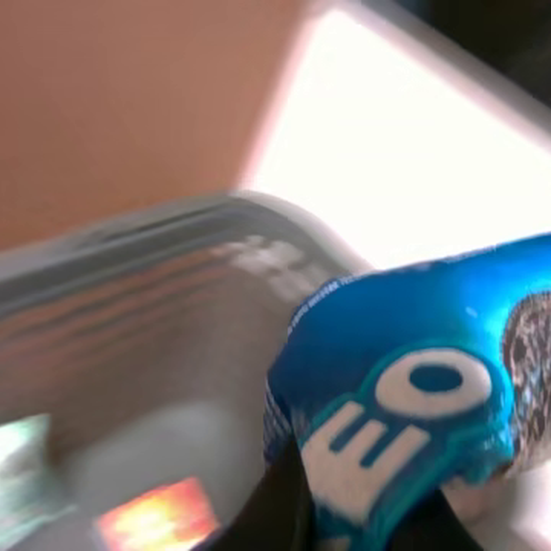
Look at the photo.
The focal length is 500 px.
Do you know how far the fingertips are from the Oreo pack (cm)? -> 3.1 centimetres
